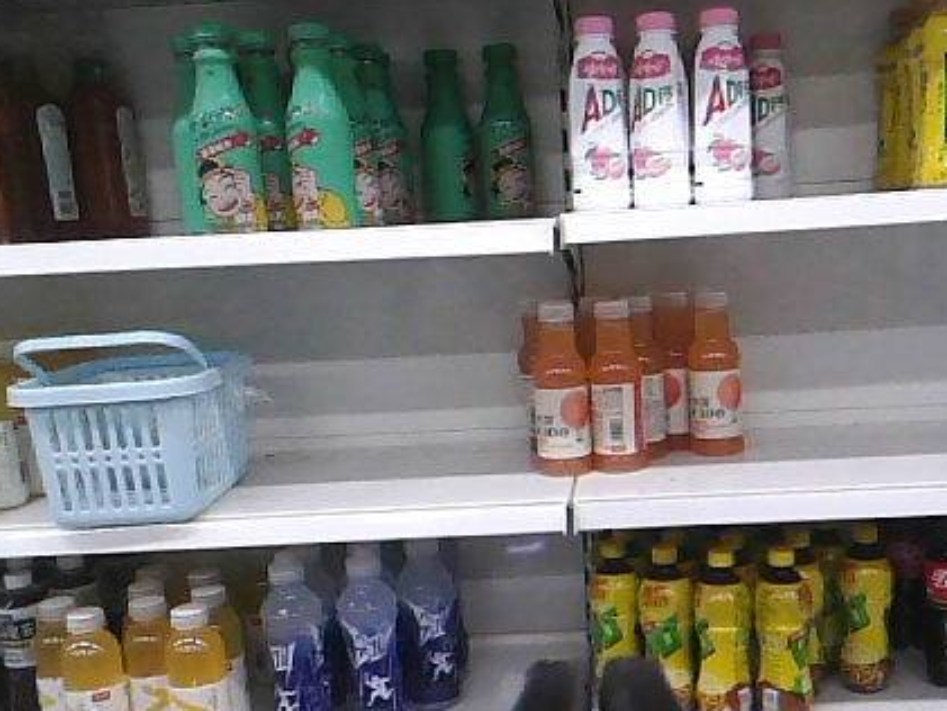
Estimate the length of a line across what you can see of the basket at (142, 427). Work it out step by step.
Physical span ≈ 23.3 cm
Edges: (32, 433), (243, 422)
Span in the image = √((243 - 32)² + (433 - 422)²) = 211 px
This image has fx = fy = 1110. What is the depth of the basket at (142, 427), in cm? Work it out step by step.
Depth = focal length × physical span / span in the image = 1110 × 23.3 / 211 = 122.6 cm
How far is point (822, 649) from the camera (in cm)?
137.3
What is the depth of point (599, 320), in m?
1.26
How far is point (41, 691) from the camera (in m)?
1.11
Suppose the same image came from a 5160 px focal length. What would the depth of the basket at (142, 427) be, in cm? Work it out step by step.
Depth = focal length × physical span / span in the image = 5160 × 23.3 / 211 = 569.8 cm
